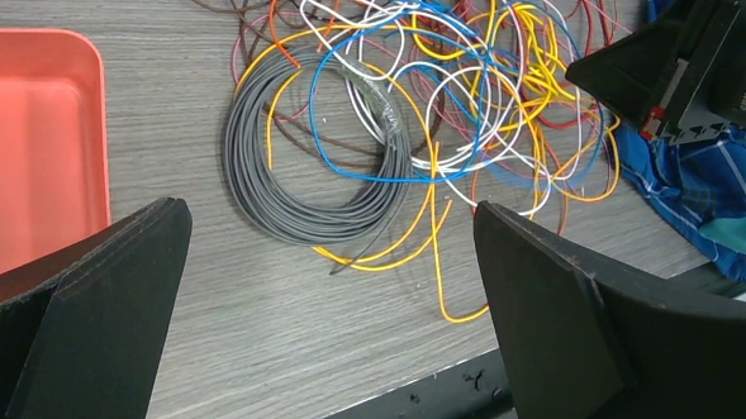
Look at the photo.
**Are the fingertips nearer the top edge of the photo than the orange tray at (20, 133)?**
No.

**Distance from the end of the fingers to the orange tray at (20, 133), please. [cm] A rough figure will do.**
Around 17 centimeters.

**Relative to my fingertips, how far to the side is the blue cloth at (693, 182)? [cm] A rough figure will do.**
33 centimeters right.

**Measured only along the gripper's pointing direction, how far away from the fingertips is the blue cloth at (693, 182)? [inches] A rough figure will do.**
Around 7 inches.

